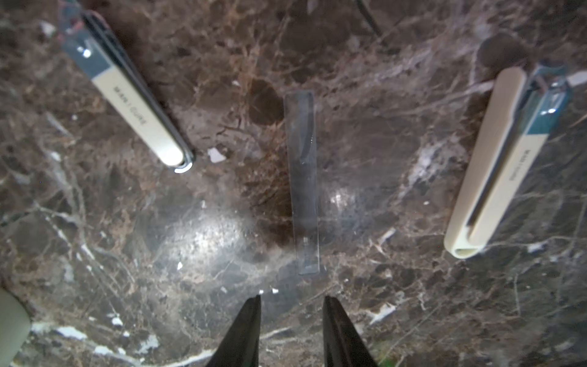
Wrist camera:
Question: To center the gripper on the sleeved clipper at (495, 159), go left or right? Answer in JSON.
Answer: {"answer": "right"}

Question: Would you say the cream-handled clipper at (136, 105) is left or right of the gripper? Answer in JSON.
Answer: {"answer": "left"}

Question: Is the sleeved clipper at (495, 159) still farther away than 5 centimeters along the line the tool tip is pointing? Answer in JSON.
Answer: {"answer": false}

